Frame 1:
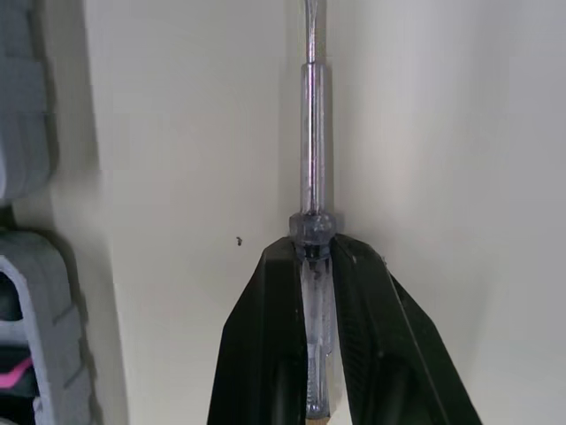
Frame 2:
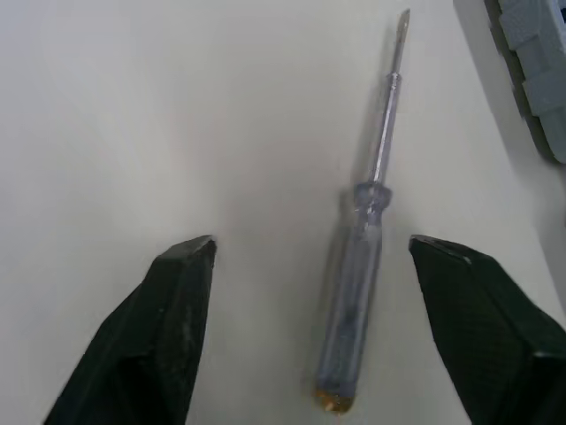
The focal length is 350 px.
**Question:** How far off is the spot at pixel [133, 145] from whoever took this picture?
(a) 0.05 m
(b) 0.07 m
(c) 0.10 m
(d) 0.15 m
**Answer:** (c) 0.10 m

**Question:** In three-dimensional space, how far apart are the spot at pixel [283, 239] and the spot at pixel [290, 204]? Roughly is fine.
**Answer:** 0.01 m

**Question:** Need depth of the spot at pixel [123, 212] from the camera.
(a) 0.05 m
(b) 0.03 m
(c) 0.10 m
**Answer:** (c) 0.10 m

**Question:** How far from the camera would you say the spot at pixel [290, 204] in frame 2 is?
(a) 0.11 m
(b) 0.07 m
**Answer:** (a) 0.11 m

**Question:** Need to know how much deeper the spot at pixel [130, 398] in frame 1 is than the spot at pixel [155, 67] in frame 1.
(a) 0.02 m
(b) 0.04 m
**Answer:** (b) 0.04 m

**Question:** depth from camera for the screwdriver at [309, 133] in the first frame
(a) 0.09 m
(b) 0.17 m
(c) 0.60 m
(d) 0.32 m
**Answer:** (a) 0.09 m

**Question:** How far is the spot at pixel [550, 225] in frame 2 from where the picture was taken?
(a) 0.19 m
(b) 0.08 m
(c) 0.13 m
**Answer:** (c) 0.13 m

